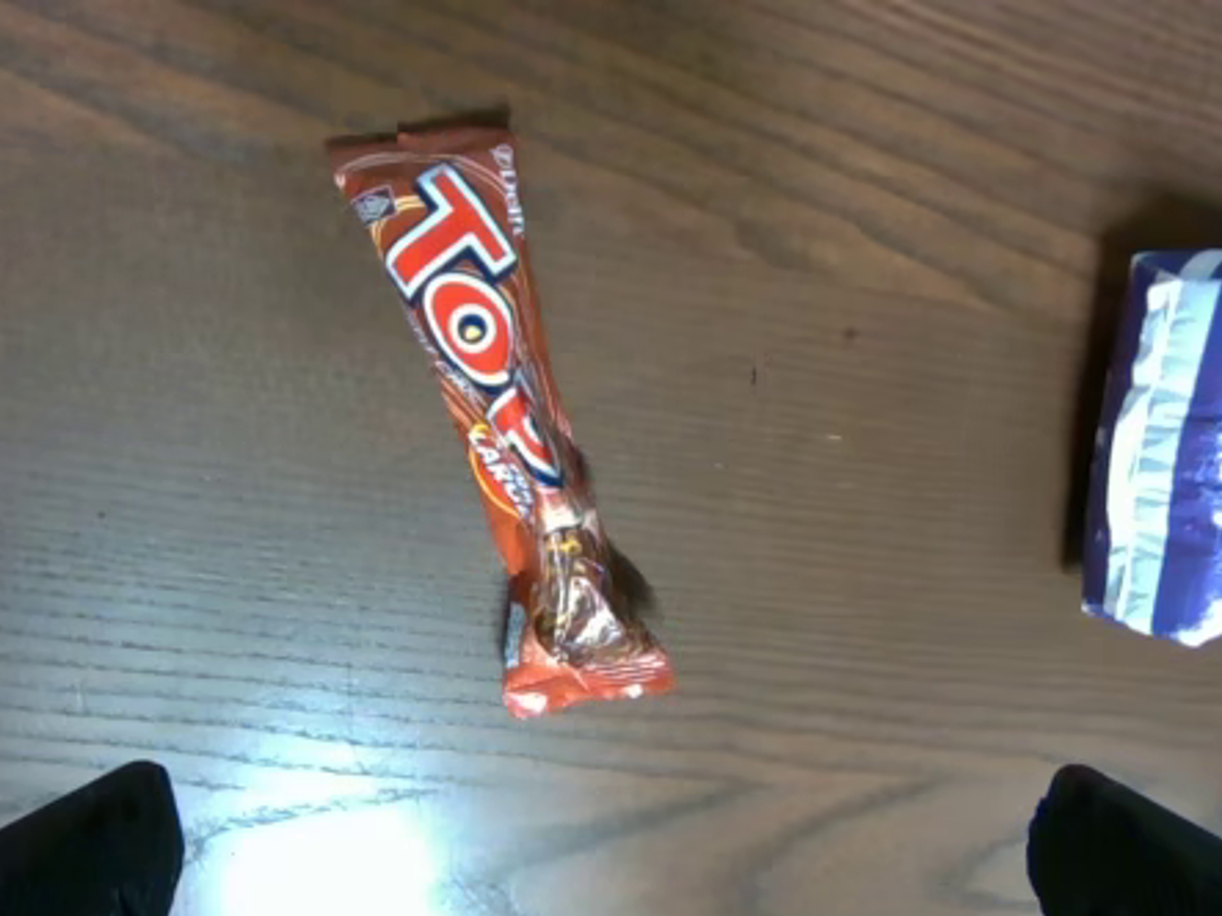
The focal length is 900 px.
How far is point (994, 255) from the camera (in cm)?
31.6
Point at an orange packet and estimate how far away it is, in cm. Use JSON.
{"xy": [426, 180], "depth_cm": 23.4}
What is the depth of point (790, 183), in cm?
28.8
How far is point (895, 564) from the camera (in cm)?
32.6
